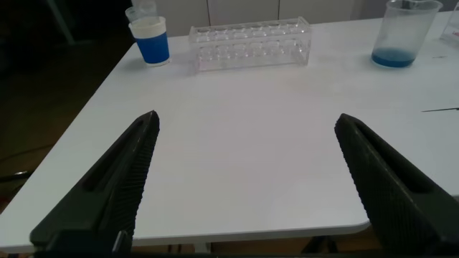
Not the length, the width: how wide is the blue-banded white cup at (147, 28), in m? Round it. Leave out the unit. 0.06
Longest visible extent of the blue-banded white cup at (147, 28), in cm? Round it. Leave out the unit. 10
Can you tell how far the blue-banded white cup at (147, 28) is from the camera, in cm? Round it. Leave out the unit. 47
